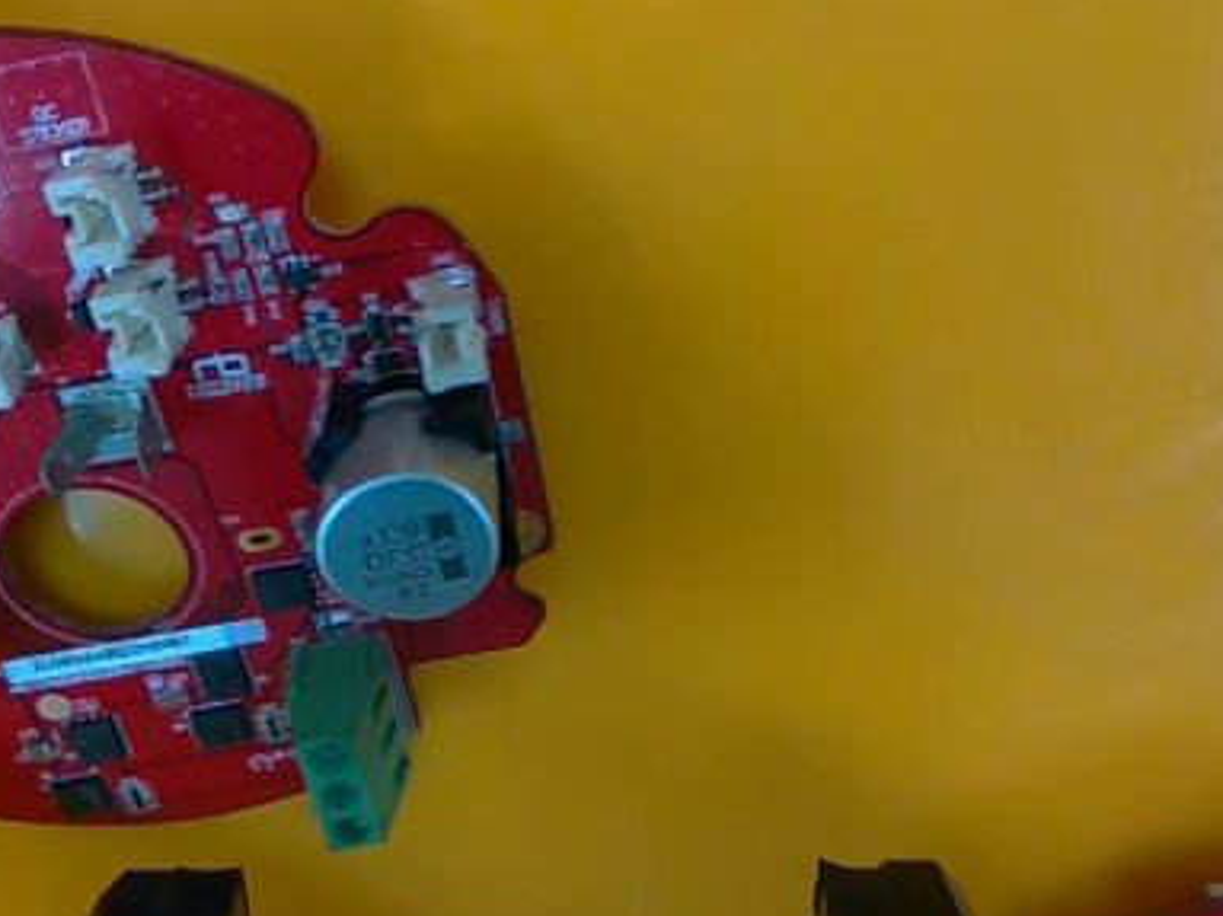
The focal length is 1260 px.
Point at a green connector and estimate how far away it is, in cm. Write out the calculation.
Position in the image: (349, 722)
Edges: (335, 642), (372, 843)
Size in pixels = √((372 - 335)² + (843 - 642)²) = 204 px
Actual size ≈ 2.0 cm
Distance = focal length · actual size / size in pixels = 1260 · 2.0 / 204 = 12.4 cm
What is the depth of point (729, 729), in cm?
14.3
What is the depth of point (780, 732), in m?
0.143
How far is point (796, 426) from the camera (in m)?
0.132
